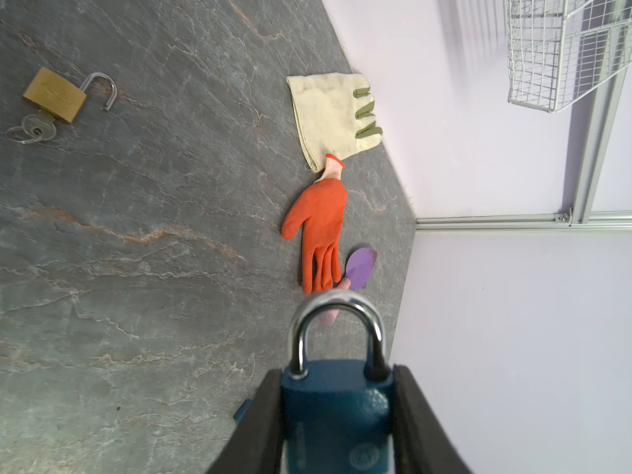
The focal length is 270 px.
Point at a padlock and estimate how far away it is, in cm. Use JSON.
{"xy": [335, 394], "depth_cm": 8.0}
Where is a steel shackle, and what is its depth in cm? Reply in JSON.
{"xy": [346, 300], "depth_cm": 8.6}
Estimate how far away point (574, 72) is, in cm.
43.2
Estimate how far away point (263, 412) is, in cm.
7.1
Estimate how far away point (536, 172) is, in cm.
61.4
